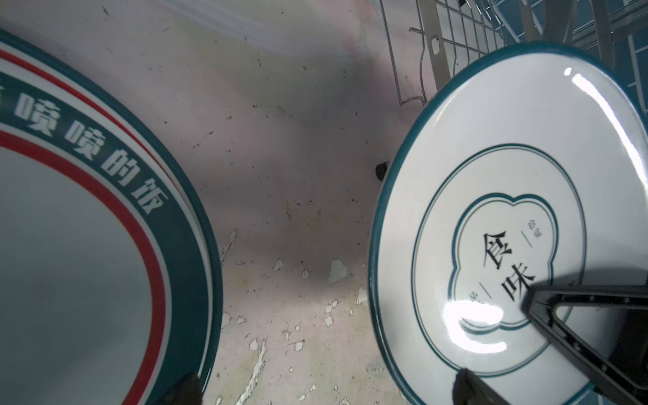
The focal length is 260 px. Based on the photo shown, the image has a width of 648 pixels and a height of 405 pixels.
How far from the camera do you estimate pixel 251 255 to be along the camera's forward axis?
167 mm

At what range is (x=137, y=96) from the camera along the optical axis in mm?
146

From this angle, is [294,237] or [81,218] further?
[294,237]

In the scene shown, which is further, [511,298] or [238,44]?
[238,44]

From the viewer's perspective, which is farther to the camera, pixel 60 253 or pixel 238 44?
pixel 238 44

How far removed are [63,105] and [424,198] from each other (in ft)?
0.489

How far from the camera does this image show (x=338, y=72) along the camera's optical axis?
24.6 cm

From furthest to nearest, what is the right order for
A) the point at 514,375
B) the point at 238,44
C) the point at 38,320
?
1. the point at 238,44
2. the point at 514,375
3. the point at 38,320

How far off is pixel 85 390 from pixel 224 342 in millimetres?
62

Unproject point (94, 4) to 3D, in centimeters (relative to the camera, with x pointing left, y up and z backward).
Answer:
(11.7, 9.4, -14.3)

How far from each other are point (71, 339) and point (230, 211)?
8.9 centimetres

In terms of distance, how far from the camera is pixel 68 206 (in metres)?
0.107

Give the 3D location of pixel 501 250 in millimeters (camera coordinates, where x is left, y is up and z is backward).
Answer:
(-97, -25, -137)

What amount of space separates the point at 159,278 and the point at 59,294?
0.035m

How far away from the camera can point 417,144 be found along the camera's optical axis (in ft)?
0.347

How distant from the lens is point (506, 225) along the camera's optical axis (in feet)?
0.450

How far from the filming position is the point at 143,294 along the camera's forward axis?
0.114m

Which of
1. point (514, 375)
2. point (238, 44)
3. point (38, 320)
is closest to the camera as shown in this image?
point (38, 320)

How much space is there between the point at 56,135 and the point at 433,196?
0.515 ft

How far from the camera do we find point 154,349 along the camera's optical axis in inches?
4.35

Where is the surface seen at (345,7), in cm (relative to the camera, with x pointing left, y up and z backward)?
(-2.1, 17.5, -26.7)

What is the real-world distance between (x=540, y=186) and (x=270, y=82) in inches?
7.26

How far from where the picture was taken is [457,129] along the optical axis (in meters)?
0.116
